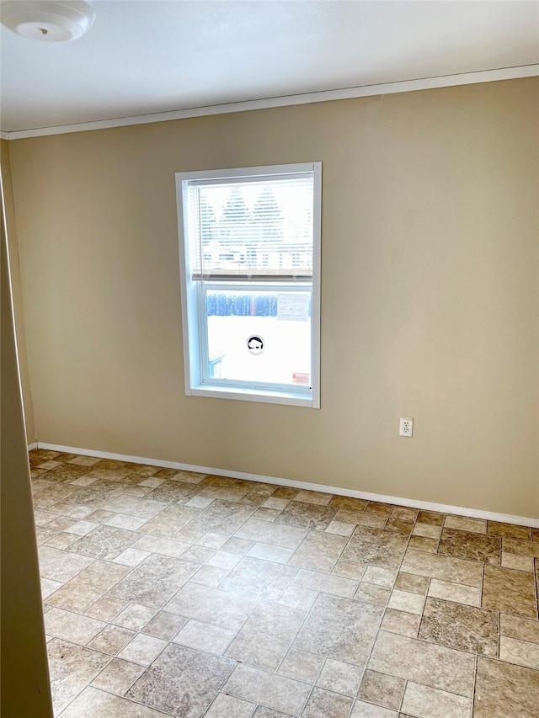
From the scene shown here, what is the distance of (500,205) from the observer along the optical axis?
2859 mm

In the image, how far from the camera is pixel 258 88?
3041 millimetres

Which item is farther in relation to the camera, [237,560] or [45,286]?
[45,286]

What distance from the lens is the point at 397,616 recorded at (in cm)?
231

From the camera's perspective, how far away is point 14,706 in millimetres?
793

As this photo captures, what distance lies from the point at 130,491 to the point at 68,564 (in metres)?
0.86

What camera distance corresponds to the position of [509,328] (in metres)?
2.93

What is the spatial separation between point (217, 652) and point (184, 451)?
6.29ft

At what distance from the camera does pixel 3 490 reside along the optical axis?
2.44 ft

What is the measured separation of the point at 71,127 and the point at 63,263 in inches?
37.6

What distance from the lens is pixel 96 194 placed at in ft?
12.6

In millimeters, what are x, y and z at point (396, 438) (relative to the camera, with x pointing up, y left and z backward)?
(-481, -771, -3285)

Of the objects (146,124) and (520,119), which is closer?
(520,119)

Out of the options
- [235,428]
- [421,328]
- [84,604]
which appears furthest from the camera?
[235,428]

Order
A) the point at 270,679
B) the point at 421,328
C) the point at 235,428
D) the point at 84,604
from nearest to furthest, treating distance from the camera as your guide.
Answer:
the point at 270,679 < the point at 84,604 < the point at 421,328 < the point at 235,428

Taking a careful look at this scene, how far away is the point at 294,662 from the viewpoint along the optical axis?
6.73ft

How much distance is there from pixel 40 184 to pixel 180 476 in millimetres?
2388

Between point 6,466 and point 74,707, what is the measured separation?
156 centimetres

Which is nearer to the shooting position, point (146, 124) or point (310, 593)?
point (310, 593)

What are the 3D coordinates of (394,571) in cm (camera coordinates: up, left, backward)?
(-104, -61, -265)

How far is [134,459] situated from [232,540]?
144 centimetres

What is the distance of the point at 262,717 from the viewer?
5.91 ft

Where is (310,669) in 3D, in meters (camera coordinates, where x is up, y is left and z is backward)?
(-1.16, -0.15, -2.02)
